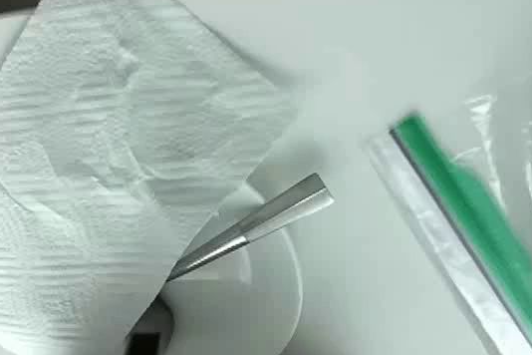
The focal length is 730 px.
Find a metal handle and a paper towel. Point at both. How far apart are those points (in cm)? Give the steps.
Metal handle: pixel (268, 223), depth ≈ 42.9 cm
Paper towel: pixel (98, 159), depth ≈ 43.6 cm
Gap across the image ≈ 10.8 cm
Depth gap = 43.6 - 42.9 = 0.7 cm
Distance = √(gap across the image² + depth gap²) = √(10.8² + 0.7²) = 10.8 cm
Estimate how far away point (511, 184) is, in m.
0.399
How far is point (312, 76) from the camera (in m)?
0.399
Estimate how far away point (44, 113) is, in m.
0.440
